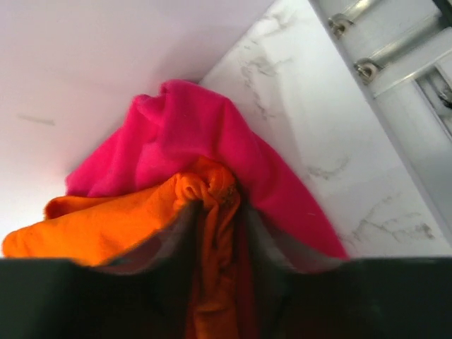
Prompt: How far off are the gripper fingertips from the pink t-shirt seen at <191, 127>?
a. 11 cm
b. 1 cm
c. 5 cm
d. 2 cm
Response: c

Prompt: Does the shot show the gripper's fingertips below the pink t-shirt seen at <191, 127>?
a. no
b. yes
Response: b

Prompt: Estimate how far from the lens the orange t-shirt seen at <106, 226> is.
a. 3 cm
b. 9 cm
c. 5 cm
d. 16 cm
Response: d

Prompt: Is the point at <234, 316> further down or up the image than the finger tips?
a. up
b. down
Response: b

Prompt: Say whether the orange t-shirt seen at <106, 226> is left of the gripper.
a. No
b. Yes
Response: b

